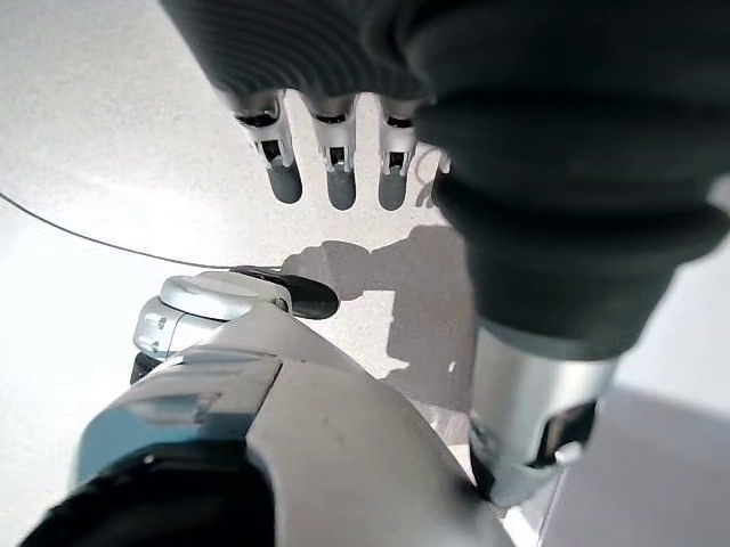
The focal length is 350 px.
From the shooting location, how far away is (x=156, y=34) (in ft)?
1.84

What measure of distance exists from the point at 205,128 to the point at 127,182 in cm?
15.8

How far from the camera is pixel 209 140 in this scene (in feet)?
1.95

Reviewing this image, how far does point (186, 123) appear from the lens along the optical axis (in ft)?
1.92

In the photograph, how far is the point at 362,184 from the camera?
66.7cm

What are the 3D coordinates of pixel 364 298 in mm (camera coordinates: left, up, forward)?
(-11, 10, 702)

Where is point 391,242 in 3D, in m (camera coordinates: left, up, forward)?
(-0.065, 0.120, 0.689)

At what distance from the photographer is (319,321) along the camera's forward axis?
70.7cm

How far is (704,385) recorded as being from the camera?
435 millimetres

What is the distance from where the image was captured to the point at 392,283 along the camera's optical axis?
70.2 cm

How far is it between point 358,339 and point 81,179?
1.787ft

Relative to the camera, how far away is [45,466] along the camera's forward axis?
0.61 m

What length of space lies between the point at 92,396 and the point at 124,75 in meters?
0.53

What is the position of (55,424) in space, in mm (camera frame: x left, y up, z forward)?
(520, -209, 605)

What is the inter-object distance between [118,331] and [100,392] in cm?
11.2

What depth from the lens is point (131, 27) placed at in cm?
55.6

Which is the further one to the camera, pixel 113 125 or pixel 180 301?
pixel 113 125

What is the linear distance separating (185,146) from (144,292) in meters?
0.26

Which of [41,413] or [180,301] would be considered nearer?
[180,301]

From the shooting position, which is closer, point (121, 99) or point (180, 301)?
point (180, 301)

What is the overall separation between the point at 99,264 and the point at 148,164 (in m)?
0.19
